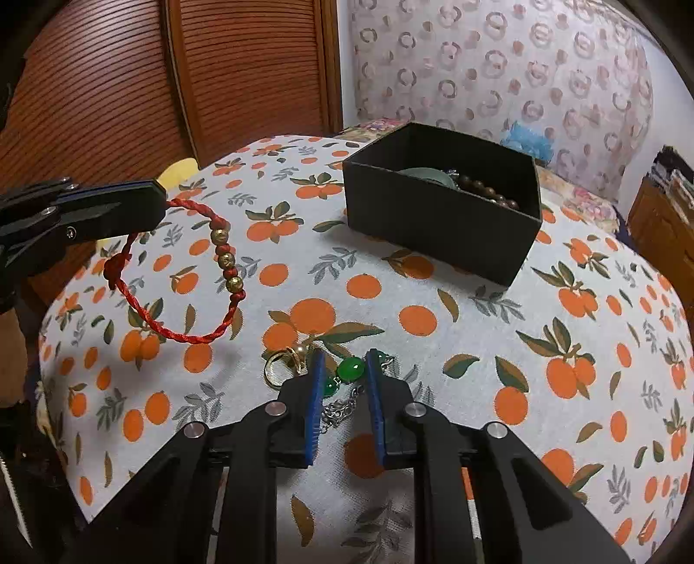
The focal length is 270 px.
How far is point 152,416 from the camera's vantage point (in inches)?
4.47

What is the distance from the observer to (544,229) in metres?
0.196

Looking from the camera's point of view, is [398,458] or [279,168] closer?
[398,458]

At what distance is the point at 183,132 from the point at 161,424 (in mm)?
900

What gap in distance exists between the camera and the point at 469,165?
0.217m

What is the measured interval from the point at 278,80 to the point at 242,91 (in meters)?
0.191

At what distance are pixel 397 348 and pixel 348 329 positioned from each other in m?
0.029

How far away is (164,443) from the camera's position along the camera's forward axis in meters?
0.104

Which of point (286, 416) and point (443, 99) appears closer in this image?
point (286, 416)

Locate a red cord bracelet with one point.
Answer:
[173, 277]

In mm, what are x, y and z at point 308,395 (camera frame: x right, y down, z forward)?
(-13, 36, 88)

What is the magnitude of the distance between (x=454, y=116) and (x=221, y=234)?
2090mm

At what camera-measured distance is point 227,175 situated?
0.983ft

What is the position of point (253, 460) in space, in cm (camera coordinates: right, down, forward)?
(-2.4, 4.3, 5.6)

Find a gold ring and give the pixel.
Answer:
[277,367]

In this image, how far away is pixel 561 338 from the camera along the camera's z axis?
0.128m

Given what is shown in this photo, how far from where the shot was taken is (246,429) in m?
0.067

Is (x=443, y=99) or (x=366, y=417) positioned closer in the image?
(x=366, y=417)

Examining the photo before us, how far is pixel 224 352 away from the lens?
0.142 m

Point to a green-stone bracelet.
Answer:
[350, 369]
